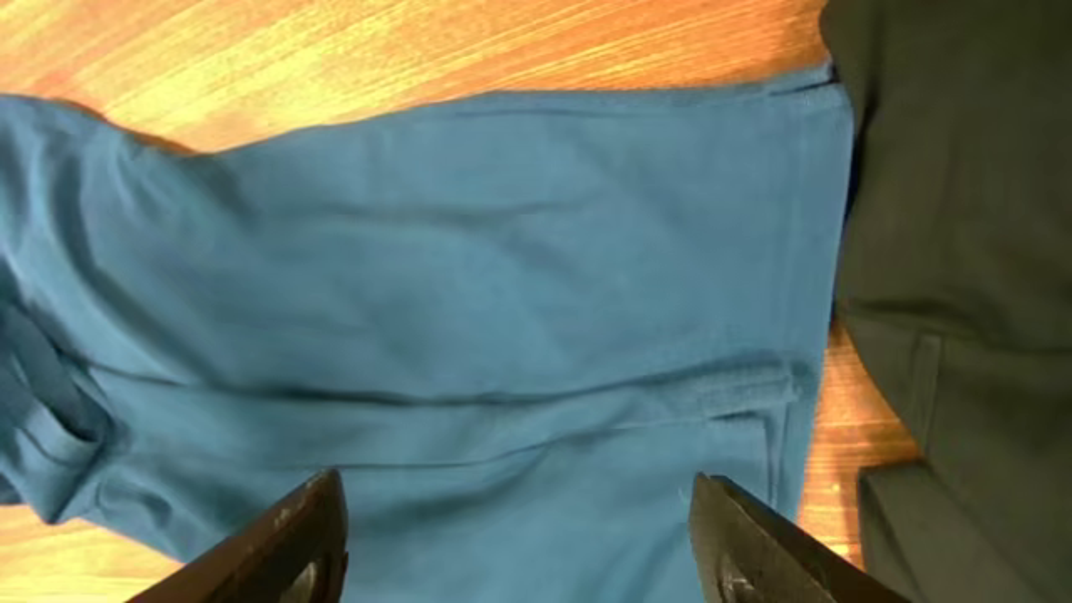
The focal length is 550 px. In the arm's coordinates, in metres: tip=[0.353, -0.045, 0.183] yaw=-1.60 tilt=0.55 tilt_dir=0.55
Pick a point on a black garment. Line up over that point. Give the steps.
Black garment: at (955, 66)
Where the gripper would land: (652, 378)
Gap right in the image ≈ 0.118 m
Gap up in the image ≈ 0.129 m
Image right, in the arm's axes = (cos(yaw), sin(yaw)) = (cos(-1.60), sin(-1.60)) = (-0.029, -1.000)
Image up, in the arm's axes = (-sin(yaw), cos(yaw)) = (1.000, -0.029)
Move = gap right × image right + gap up × image up = 0.118 × (-0.029, -1.000) + 0.129 × (1.000, -0.029) = (0.126, -0.122) m
Goal = tip + move = (0.353, -0.045) + (0.126, -0.122) = (0.479, -0.167) m
Length of the move = √(0.126² + (-0.122)²) = 0.175 m
Lined up before the move (within 0.02 m)? 0.175 ≥ 0.02, so no
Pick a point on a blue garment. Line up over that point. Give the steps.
Blue garment: at (474, 298)
Where the gripper would land: (652, 378)
Gap right in the image ≈ -0.100 m
Gap up in the image ≈ 0.040 m
Image right, in the arm's axes = (cos(yaw), sin(yaw)) = (cos(-1.60), sin(-1.60)) = (-0.029, -1.000)
Image up, in the arm's axes = (-sin(yaw), cos(yaw)) = (1.000, -0.029)
Move = gap right × image right + gap up × image up = -0.100 × (-0.029, -1.000) + 0.040 × (1.000, -0.029) = (0.043, 0.099) m
Goal = tip + move = (0.353, -0.045) + (0.043, 0.099) = (0.396, 0.054) m
Length of the move = √(0.043² + 0.099²) = 0.108 m
Lined up before the move (within 0.02 m)? 0.108 ≥ 0.02, so no
